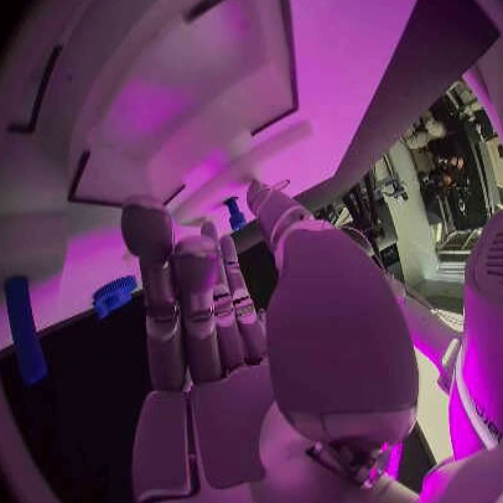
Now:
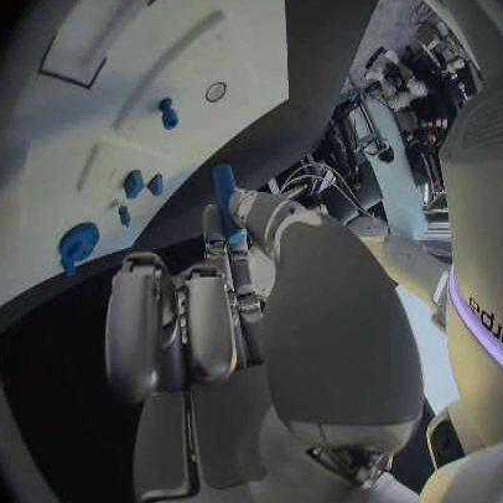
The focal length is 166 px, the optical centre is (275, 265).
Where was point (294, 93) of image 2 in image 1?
[340, 171]
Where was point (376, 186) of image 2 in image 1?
[391, 227]
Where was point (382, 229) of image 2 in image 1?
[399, 290]
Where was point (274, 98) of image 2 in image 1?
[322, 177]
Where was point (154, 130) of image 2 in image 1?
[212, 217]
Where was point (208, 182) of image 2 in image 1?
[243, 235]
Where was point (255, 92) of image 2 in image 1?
[309, 177]
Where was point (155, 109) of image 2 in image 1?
[219, 204]
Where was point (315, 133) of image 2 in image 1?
[344, 189]
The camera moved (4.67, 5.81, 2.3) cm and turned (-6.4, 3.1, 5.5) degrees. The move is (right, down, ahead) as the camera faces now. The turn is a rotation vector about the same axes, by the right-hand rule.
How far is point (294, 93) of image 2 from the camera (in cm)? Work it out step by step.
In image 1: (340, 171)
Lens distortion: too large to triangulate
Depth by eye ≈ 20.3 cm
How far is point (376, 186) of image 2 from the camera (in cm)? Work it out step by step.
In image 1: (391, 227)
Lens distortion: too large to triangulate
Depth by eye ≈ 129.5 cm
